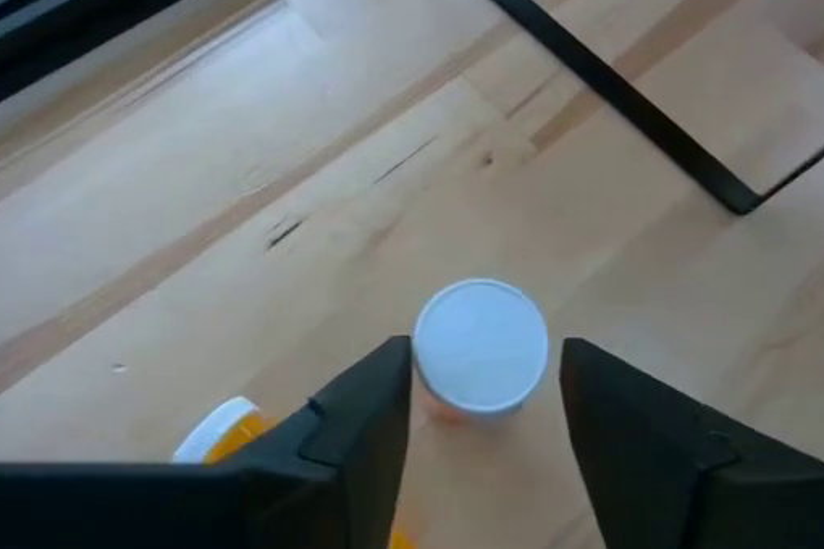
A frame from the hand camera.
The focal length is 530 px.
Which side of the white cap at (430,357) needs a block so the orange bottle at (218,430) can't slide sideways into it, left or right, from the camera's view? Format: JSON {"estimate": "left"}
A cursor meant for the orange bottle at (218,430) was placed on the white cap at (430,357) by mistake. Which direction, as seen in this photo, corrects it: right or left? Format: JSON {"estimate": "left"}
